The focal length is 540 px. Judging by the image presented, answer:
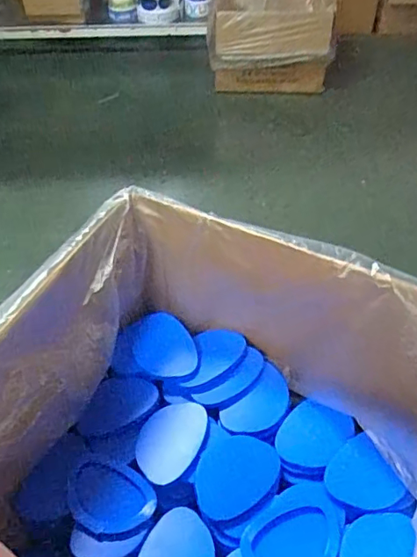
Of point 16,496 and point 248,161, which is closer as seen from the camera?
point 16,496

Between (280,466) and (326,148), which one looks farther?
(326,148)

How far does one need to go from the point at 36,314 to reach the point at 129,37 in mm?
2190

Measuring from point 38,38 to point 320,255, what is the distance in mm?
2314

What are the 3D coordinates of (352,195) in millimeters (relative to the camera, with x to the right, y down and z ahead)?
(619, -355, 2379)

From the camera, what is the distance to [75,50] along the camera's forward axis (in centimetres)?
239.5

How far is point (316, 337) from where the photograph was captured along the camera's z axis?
563mm

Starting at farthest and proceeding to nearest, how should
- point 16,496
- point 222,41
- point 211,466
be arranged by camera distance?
point 222,41
point 211,466
point 16,496

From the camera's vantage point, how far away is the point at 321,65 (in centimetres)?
223.8

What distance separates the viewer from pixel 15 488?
1.595 feet

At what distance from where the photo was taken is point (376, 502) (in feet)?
1.716

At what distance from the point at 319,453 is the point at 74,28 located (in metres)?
2.302

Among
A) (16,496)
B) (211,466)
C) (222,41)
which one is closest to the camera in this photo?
(16,496)

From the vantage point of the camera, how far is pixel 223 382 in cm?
60.0

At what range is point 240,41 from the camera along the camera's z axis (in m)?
2.245

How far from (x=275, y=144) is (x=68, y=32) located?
1.018 metres

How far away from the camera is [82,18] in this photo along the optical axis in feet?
7.865

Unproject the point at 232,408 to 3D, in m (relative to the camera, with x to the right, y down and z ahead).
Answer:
(0.026, 0.144, 0.592)

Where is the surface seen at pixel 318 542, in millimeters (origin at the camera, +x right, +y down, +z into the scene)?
(102, 247, 497)

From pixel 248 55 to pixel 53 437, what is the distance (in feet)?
6.728

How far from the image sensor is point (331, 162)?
240.6 centimetres

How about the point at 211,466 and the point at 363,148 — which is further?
the point at 363,148

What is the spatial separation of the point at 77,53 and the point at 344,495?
234.3cm
